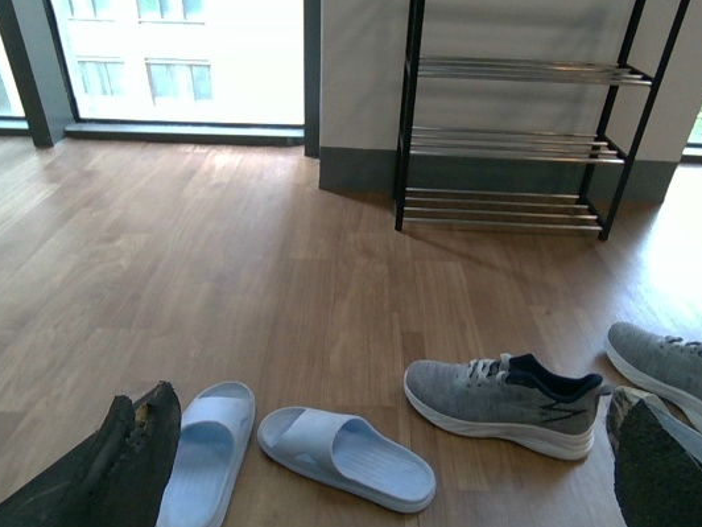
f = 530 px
<question>Please report how much more distance separates the camera from pixel (224, 138) than from pixel (411, 227).</question>
<answer>0.56 m</answer>
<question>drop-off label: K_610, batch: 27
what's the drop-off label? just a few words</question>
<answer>K_610</answer>
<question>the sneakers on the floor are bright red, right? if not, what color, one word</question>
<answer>Gray</answer>
<question>how far past pixel (470, 263) is pixel (404, 217), depth-wise</question>
<answer>0.21 m</answer>
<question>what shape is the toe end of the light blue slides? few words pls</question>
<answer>rounded</answer>
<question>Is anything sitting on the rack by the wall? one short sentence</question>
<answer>No, the rack's shelves are empty.</answer>
<question>Check whether the distance from the camera to the slides at (345, 458) exceeds 1 m. Return a boolean.</question>
<answer>False</answer>
